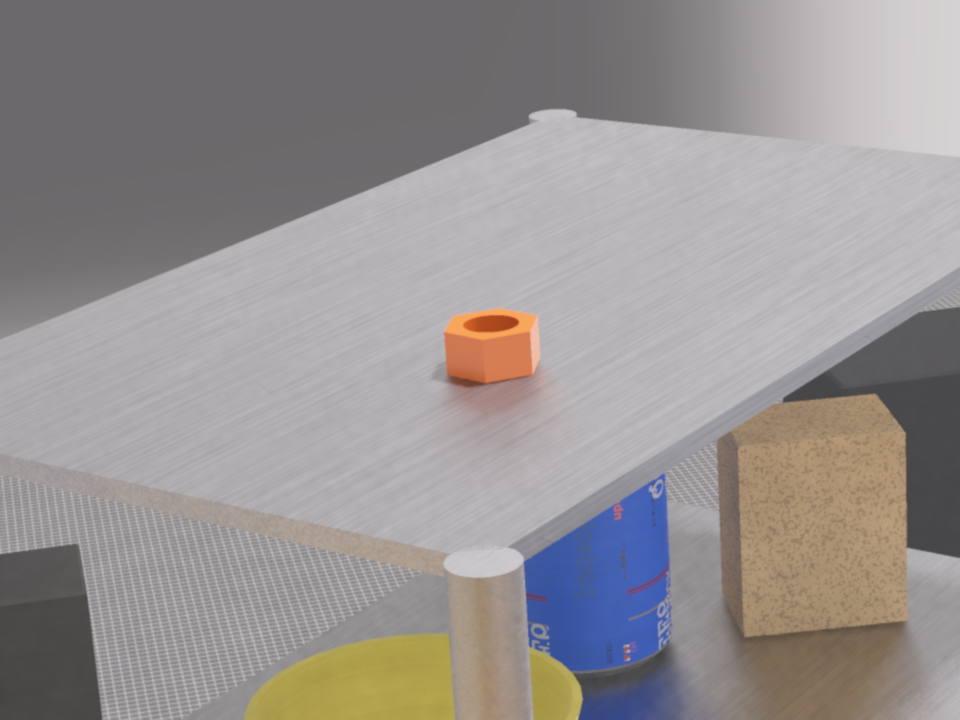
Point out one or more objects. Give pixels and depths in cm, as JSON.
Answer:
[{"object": "box", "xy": [814, 517], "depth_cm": 95.2}]

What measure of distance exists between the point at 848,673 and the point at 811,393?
2638mm

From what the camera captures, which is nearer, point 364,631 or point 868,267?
point 868,267

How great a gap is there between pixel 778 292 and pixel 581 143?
214 mm

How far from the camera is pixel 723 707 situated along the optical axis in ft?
2.996

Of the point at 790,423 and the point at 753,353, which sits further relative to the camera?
the point at 790,423

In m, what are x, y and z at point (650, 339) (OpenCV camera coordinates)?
(0.052, -0.006, 0.791)

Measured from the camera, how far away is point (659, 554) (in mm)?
940

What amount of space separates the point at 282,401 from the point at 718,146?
305 mm

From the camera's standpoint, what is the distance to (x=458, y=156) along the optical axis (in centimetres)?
101.7

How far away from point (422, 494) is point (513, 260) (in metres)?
0.210

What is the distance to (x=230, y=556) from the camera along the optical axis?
4.570 metres

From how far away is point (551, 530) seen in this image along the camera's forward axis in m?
0.662

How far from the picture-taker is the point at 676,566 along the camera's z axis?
1.032 metres

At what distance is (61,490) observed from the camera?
4926 millimetres

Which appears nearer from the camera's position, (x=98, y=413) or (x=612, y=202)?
(x=98, y=413)

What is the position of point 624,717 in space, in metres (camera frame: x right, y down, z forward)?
(0.050, 0.125, 0.911)

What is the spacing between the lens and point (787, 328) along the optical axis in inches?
31.21
